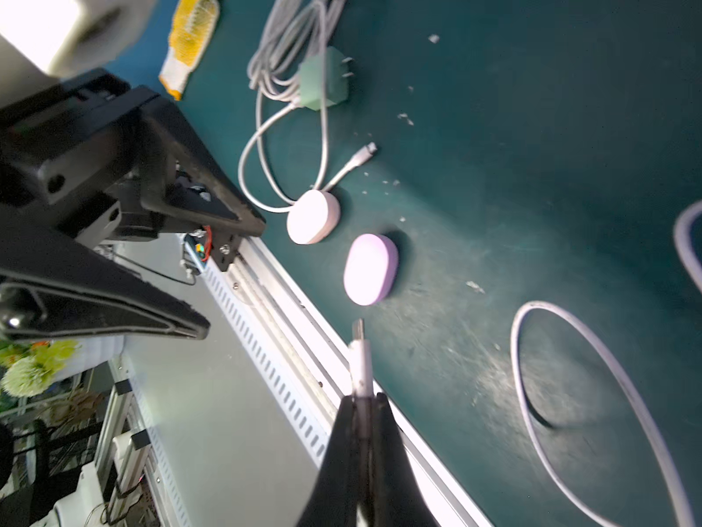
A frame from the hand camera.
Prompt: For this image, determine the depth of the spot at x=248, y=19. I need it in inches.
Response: approximately 14.9 in

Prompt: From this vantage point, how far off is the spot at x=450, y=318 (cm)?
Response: approximately 23.8 cm

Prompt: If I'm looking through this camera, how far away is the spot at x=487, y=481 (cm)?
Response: approximately 22.8 cm

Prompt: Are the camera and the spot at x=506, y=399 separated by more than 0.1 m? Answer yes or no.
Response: yes

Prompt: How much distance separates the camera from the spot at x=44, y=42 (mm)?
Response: approximately 75 mm

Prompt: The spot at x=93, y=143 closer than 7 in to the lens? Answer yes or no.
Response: yes

